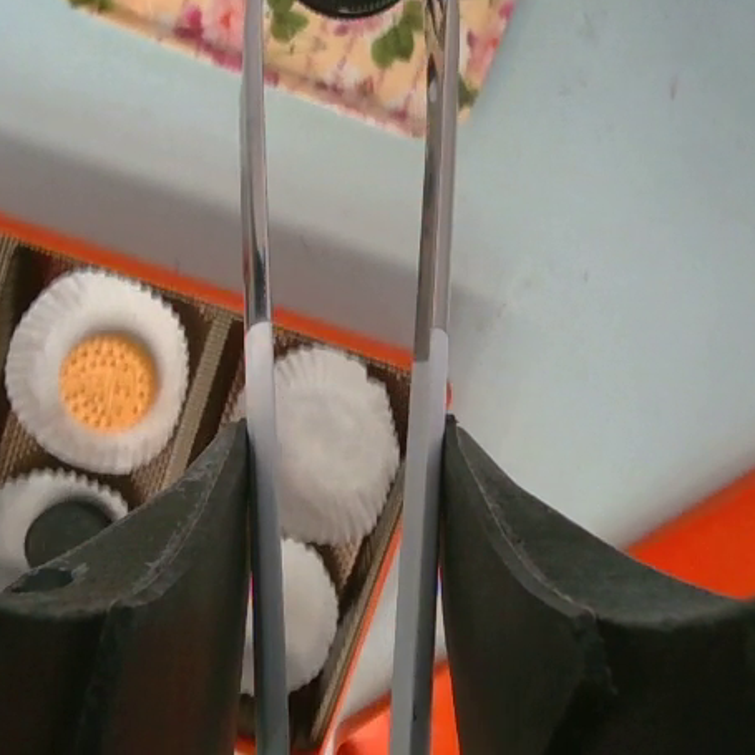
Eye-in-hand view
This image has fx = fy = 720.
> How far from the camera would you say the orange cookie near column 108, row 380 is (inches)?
Its depth is about 13.9 in.
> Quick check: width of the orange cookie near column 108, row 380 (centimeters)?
5.0 cm
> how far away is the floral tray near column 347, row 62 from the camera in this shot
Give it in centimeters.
The floral tray near column 347, row 62 sits about 34.9 cm away.
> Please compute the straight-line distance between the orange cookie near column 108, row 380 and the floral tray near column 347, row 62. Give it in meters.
They're about 0.196 m apart.
